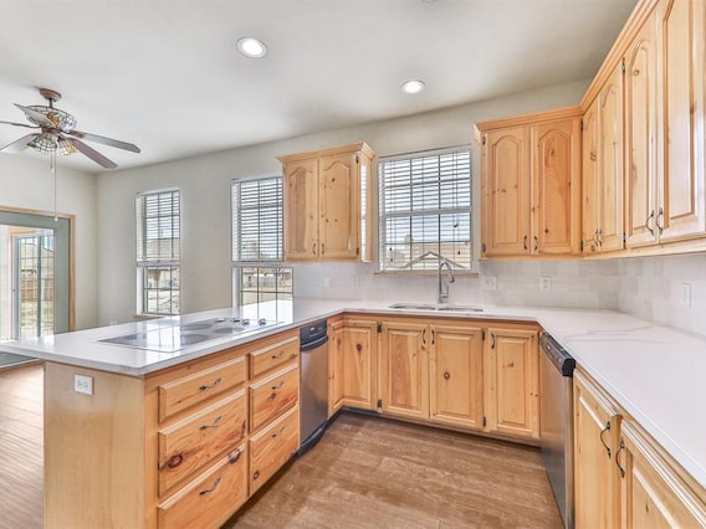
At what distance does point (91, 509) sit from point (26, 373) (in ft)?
13.9

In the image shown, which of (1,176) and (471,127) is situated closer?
(471,127)

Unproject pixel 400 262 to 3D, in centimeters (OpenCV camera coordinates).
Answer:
(49, -2, 338)

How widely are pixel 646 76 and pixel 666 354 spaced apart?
4.19ft

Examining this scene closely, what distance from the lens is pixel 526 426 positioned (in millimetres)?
2333

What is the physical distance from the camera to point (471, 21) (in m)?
2.07

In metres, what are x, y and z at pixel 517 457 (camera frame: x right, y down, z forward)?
(1.14, 1.34, 2.29)

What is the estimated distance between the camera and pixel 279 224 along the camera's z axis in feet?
13.4

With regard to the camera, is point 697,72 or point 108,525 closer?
point 697,72

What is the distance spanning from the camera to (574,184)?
8.02 ft

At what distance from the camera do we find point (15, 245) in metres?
4.60

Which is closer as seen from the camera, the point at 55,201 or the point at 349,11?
the point at 349,11

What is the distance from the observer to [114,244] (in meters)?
5.26

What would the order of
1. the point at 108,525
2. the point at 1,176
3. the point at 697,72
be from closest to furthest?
the point at 697,72 → the point at 108,525 → the point at 1,176

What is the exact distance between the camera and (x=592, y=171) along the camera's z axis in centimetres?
228

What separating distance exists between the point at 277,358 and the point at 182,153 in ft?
11.9

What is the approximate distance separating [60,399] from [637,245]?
282cm

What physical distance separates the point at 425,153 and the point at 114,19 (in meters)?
2.54

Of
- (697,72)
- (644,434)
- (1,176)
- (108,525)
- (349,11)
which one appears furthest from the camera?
(1,176)

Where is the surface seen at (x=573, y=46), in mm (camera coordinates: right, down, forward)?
(1544, -1525, 2302)

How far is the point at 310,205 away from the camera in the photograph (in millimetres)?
3310

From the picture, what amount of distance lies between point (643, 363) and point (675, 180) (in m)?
0.75

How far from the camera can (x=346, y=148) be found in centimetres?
314
